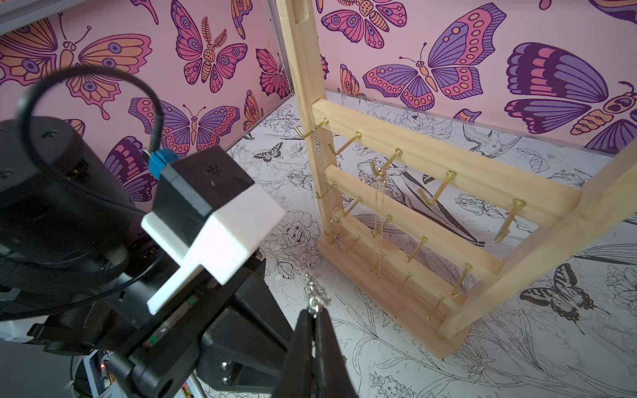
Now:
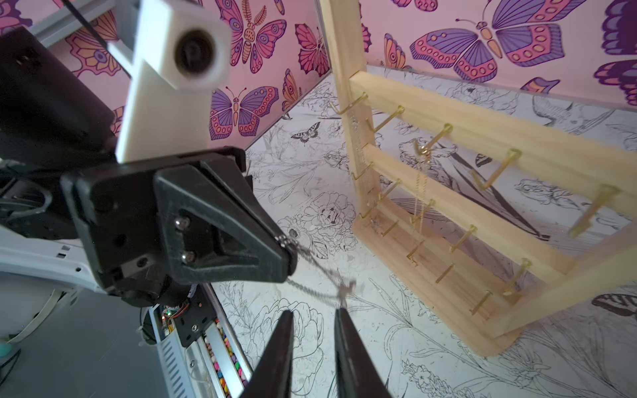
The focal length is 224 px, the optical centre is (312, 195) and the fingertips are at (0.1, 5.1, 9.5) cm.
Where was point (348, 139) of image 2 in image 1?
[312, 160]
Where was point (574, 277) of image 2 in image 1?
[503, 275]
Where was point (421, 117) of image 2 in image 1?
[376, 142]
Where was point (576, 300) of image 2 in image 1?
[506, 296]
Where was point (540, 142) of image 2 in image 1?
[469, 164]
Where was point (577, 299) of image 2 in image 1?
[507, 294]
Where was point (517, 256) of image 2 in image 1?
[461, 261]
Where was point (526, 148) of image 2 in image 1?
[459, 170]
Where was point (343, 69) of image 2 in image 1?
[305, 96]
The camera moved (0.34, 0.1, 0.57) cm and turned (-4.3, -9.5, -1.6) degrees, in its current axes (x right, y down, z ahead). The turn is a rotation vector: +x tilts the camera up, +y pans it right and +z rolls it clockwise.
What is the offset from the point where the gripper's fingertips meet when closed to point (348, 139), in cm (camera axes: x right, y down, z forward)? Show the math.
Same point in image 1: (312, 160)
Lens distortion: small
Corrected for the turn = (312, 160) rotated by (4.3, 9.5, 1.6) degrees = (351, 142)
Parallax in x = 351 - 348 = 3 px, too small to triangulate
Estimated depth: about 26.3 cm
Right of the camera: about 4.2 cm
Down from the camera: about -6.1 cm
Offset = (right, down, depth) - fingertips = (4.2, -6.1, 26.3) - (0.1, 5.1, 9.5) = (4.1, -11.2, 16.8) cm
Would the fingertips close on that exact spot? no
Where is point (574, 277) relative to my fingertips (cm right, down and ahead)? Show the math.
Same point in image 1: (503, 275)
Lens distortion: small
Corrected for the turn = (503, 275) rotated by (4.3, 9.5, 1.6) degrees = (569, 275)
Parallax in x = 569 - 574 = -5 px, too small to triangulate
Estimated depth: about 14.4 cm
Right of the camera: about 16.8 cm
Down from the camera: about 4.9 cm
Offset = (right, down, depth) - fingertips = (16.8, 4.9, 14.4) - (0.1, 5.1, 9.5) = (16.7, -0.2, 4.9) cm
Would the fingertips close on that exact spot? no
